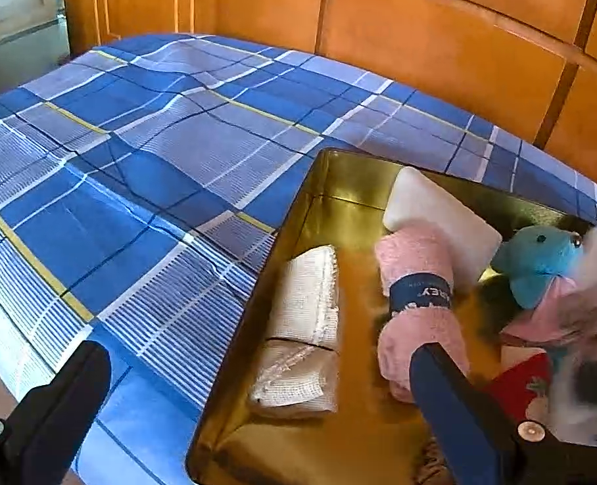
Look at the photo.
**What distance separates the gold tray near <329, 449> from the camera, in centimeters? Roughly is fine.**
21cm

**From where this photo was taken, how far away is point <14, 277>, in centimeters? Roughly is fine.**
26cm

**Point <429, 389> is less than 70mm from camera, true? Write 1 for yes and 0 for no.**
0

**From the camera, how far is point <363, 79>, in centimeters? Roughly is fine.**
57cm

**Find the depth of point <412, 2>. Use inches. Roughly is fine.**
20in

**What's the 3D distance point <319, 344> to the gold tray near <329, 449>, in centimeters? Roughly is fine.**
6cm

